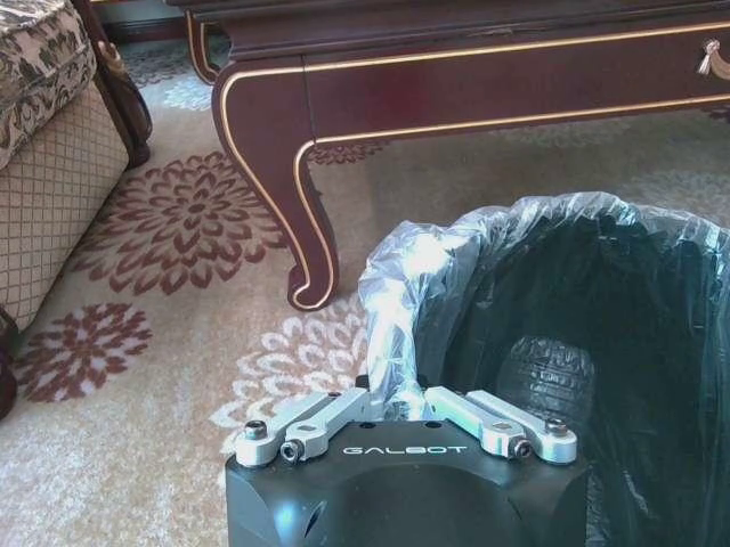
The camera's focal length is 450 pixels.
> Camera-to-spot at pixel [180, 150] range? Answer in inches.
52.6
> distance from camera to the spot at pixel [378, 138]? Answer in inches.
23.7
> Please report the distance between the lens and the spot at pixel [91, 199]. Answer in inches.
39.7
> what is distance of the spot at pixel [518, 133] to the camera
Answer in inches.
49.7
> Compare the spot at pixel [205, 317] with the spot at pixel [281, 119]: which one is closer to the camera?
spot at pixel [281, 119]
